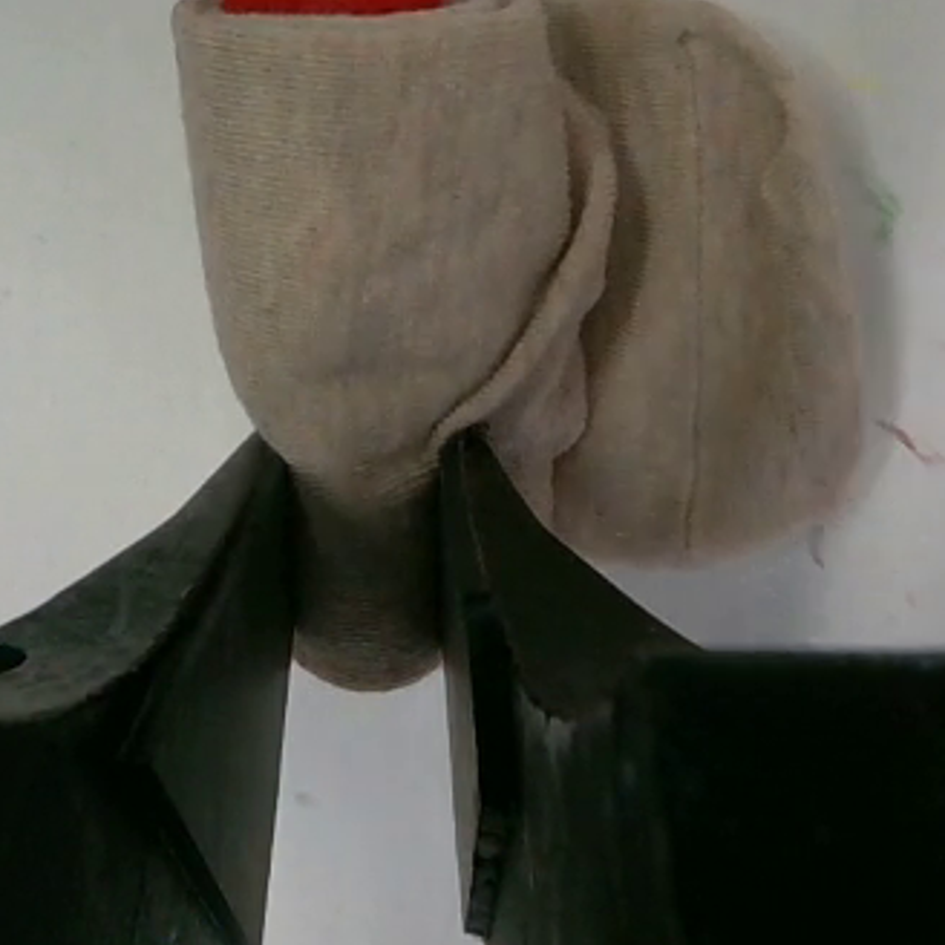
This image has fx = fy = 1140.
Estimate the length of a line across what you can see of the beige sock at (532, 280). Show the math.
Physical span ~ 7.2 cm
Edge pixels: (227, 356), (831, 206)
Span in the image = sqrt((831 - 227)**2 + (356 - 206)**2) = 622 px
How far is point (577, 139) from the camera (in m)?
0.129
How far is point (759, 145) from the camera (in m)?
0.131
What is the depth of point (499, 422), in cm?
13.1
